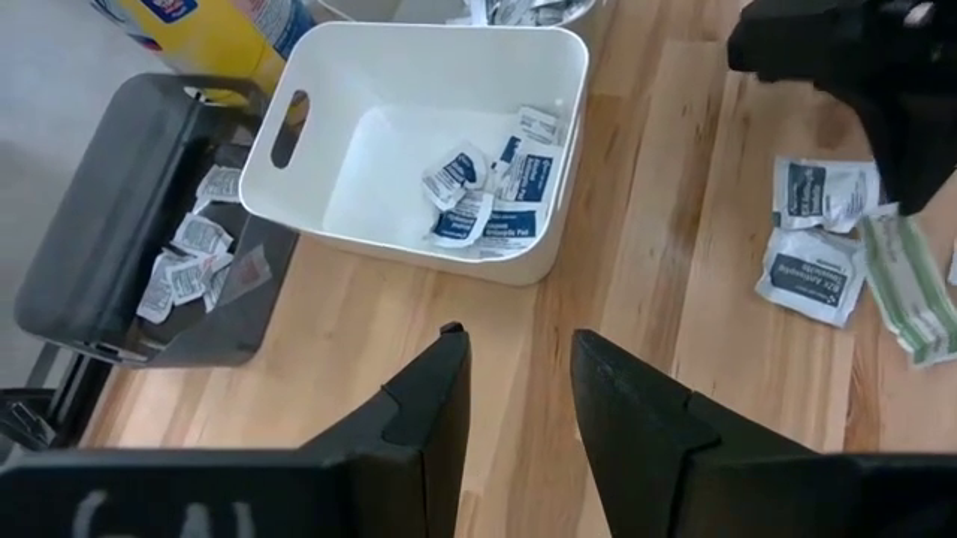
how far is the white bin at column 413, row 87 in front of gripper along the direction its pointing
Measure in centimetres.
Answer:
~28.0 centimetres
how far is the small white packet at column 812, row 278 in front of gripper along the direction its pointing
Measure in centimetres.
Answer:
~15.6 centimetres
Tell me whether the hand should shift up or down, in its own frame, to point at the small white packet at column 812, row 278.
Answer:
down
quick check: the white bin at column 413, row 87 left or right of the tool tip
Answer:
left
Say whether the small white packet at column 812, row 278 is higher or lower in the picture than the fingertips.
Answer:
higher
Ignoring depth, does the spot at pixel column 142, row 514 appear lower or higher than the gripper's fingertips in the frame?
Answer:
lower
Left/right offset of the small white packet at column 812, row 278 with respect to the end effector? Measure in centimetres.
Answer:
right: 17.5 centimetres
